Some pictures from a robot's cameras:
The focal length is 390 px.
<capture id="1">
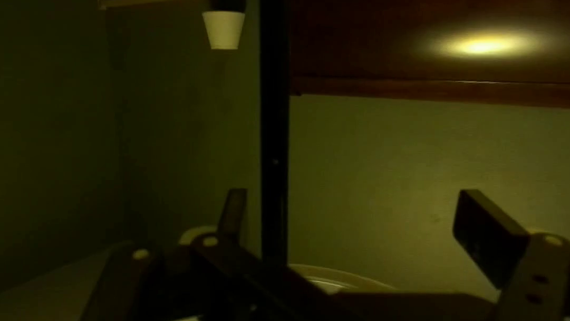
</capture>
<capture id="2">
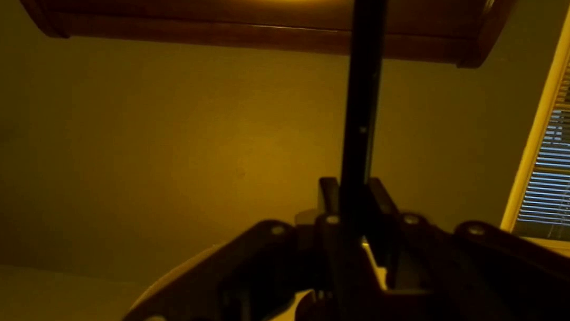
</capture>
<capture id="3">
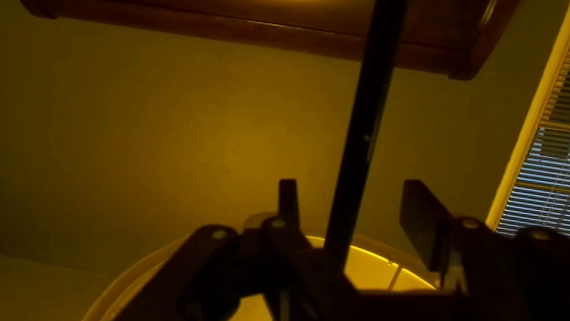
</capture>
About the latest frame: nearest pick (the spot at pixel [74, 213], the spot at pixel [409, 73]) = the spot at pixel [409, 73]
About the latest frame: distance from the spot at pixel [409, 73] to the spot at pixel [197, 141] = 0.88 m
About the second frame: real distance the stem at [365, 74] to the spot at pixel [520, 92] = 1.62 m
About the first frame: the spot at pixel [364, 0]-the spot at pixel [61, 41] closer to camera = the spot at pixel [364, 0]
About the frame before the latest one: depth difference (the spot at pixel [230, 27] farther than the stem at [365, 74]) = 1.21 m
